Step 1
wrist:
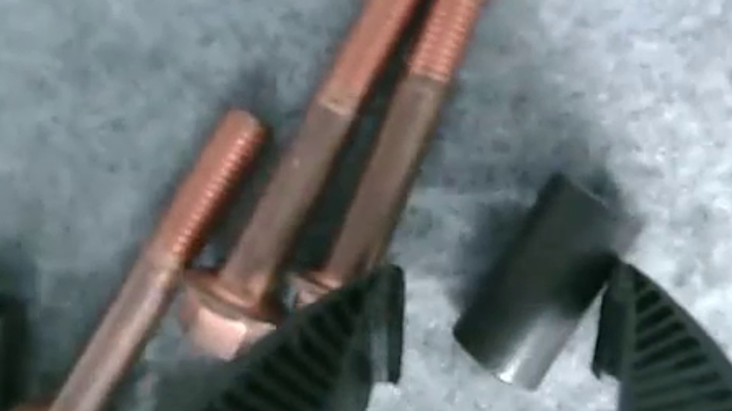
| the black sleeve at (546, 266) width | 17 millimeters |
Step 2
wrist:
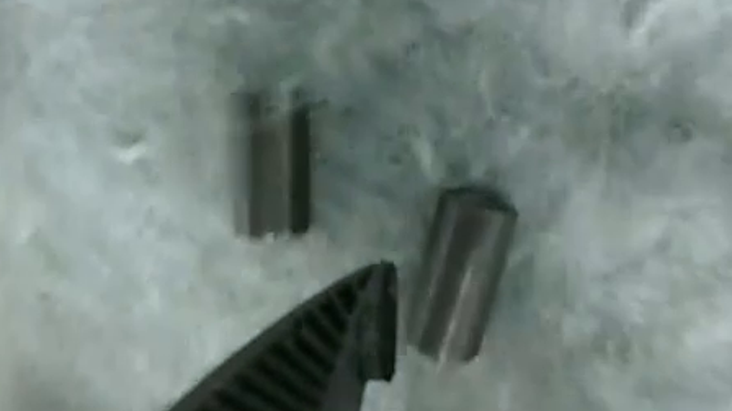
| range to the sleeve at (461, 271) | 162 millimeters |
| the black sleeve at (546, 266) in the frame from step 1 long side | 35 millimeters |
